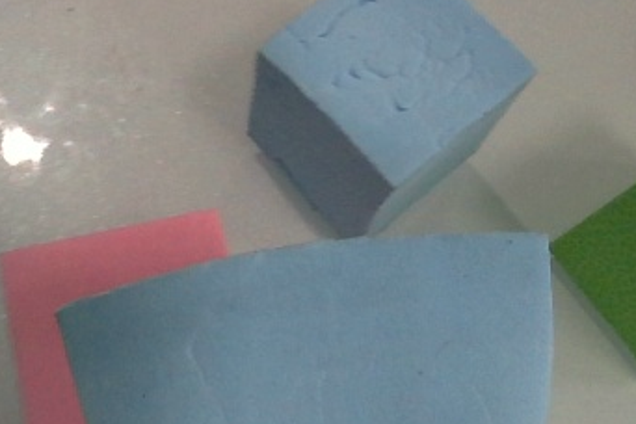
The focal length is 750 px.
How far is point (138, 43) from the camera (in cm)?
28.4
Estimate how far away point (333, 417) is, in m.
0.079
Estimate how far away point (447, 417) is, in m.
0.081
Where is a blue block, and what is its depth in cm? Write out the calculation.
Pixel: (389, 80)
Edges: (288, 173), (470, 5)
Apparent size = √((470 − 288)² + (173 − 5)²) = 248 px
Real size ≈ 7.6 cm
Distance from the camera = focal length × real size ÷ apparent size = 750 × 7.6 ÷ 248 = 23.0 cm
